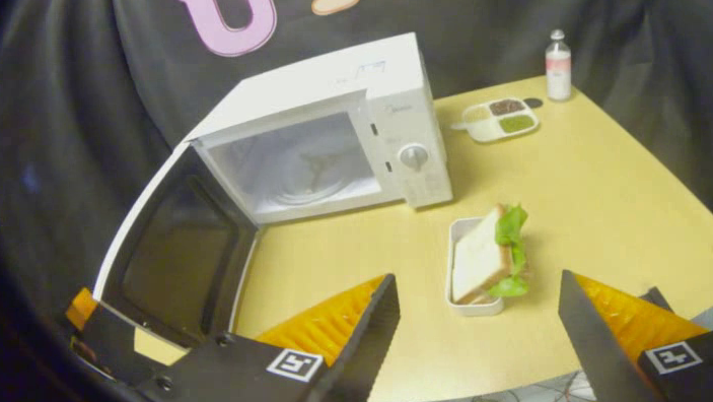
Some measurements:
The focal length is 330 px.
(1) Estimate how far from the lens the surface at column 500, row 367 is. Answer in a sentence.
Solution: Along the camera's viewing axis, the surface at column 500, row 367 is 0.312 metres out.
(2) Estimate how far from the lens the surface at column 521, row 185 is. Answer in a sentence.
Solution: Along the camera's viewing axis, the surface at column 521, row 185 is 0.496 metres out.
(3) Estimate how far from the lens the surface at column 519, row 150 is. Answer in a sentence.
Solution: Along the camera's viewing axis, the surface at column 519, row 150 is 0.556 metres out.
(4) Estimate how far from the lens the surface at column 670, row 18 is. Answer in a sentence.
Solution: Along the camera's viewing axis, the surface at column 670, row 18 is 0.413 metres out.
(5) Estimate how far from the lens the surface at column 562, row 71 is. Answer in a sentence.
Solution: Along the camera's viewing axis, the surface at column 562, row 71 is 0.549 metres out.
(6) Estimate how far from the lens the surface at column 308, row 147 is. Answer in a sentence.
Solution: Along the camera's viewing axis, the surface at column 308, row 147 is 0.743 metres out.
